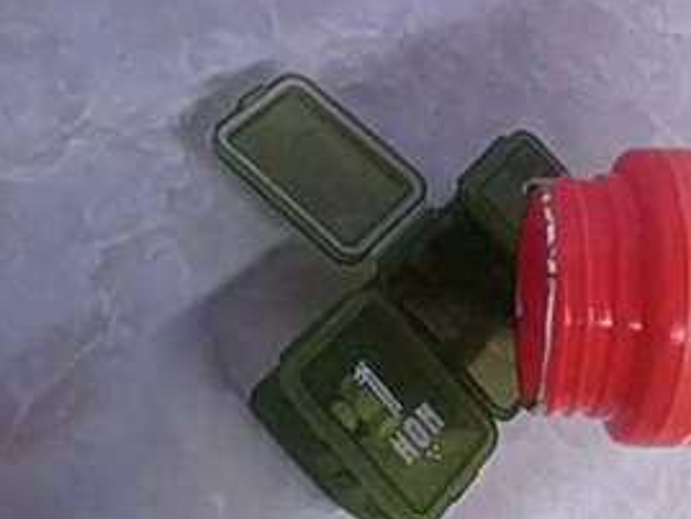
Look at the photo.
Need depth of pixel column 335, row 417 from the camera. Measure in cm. 16.1 cm
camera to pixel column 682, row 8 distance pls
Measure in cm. 29.4 cm
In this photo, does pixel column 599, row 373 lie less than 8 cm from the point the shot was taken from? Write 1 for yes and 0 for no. 0
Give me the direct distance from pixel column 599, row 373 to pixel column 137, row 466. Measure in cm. 8.5 cm
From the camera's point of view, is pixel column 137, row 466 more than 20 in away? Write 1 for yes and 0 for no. 0
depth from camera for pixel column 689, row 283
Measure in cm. 13.1 cm
